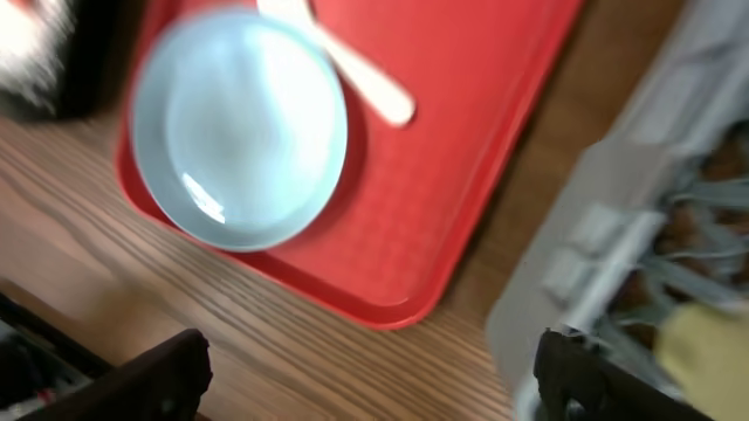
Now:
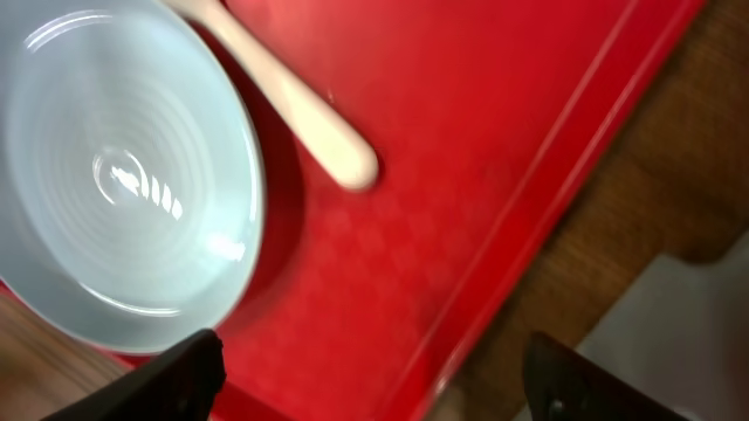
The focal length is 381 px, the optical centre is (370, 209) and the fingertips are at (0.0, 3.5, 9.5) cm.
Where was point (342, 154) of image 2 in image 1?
[393, 104]
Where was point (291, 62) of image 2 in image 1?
[361, 51]
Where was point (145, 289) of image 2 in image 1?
[256, 214]
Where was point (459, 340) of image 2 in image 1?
[468, 220]
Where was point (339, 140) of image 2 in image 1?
[392, 95]
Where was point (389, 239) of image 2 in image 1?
[422, 158]
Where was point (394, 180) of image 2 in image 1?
[423, 120]
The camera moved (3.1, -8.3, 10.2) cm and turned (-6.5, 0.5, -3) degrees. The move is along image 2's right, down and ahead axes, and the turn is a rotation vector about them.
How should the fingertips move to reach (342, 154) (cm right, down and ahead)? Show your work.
In image 1: (393, 104)
Lens distortion: small
With the camera's turn undone = (393, 104) rotated by (6.5, -0.5, 3) degrees = (397, 57)
Parallax in y = 57 - 154 = -97 px
Pixels from centre = 57 - 209 = -152 px
Depth = (focal length * move down - pixels from centre * move ahead) / parallax = (381 * (-8.3) - (-152) * 10.2) / (-97) = (-3162.3 - (-1550.4)) / (-97) = -1611.9 / (-97) = 16.6 cm
Right of the camera = (x - centre x) * depth / focal length = (342 - 370) * 16.6 / 381 = -1.2 cm
Down from the camera = (y - centre y) * depth / focal length = (154 - 209) * 16.6 / 381 = -2.4 cm
From the fingertips = (right, down, depth) - fingertips = (-1.2, -2.4, 16.6) - (0.0, 3.5, 9.5) = (-1.2, -5.9, 7.1) cm
Between the fingers? no
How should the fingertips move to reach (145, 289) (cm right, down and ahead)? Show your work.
In image 1: (256, 214)
Lens distortion: small
With the camera's turn undone = (256, 214) rotated by (6.5, -0.5, 3) degrees = (253, 164)
Parallax in y = 164 - 289 = -125 px
Pixels from centre = 164 - 209 = -45 px
Depth = (focal length * move down - pixels from centre * move ahead) / parallax = (381 * (-8.3) - (-45) * 10.2) / (-125) = (-3162.3 - (-459)) / (-125) = -2703.3 / (-125) = 21.6 cm
Right of the camera ≈ -12.9 cm
Down from the camera ≈ 4.6 cm
From the fingertips = (right, down, depth) - fingertips = (-12.9, 4.6, 21.6) - (0.0, 3.5, 9.5) = (-12.9, 1.1, 12.1) cm
Between the fingers? no
